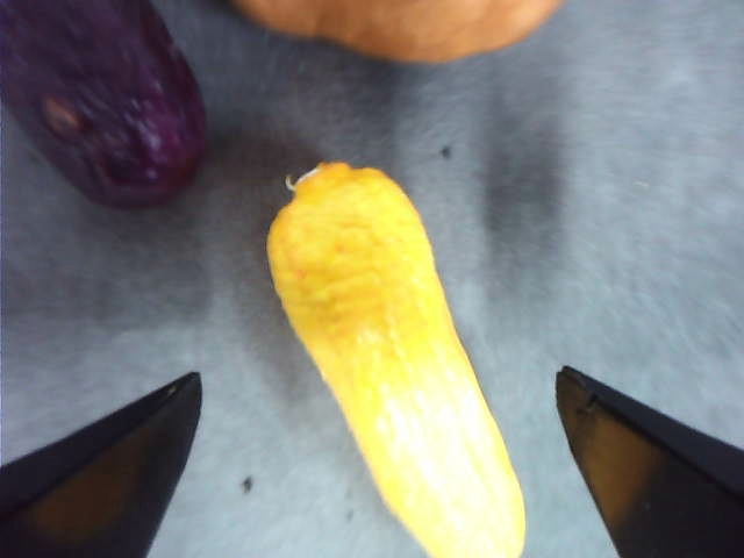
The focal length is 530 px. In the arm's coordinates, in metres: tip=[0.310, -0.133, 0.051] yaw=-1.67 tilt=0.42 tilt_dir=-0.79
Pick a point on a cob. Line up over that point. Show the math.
Cob: at (384, 362)
Where the gripper would land: (374, 381)
Gap right in the image ≈ 0.003 m
Gap up in the image ≈ 0.004 m
Image right, in the arm's axes = (cos(yaw), sin(yaw)) = (cos(-1.67), sin(-1.67)) = (-0.099, -0.995)
Image up, in the arm's axes = (-sin(yaw), cos(yaw)) = (0.995, -0.099)
Move = gap right × image right + gap up × image up = 0.003 × (-0.099, -0.995) + 0.004 × (0.995, -0.099) = (0.004, -0.003) m
New position = tip + move = (0.310, -0.133) + (0.004, -0.003) = (0.314, -0.136) m
Distance to move = √(0.004² + (-0.003)²) = 0.005 m
Lined up already (within 0.02 m)? 0.005 < 0.02, so yes
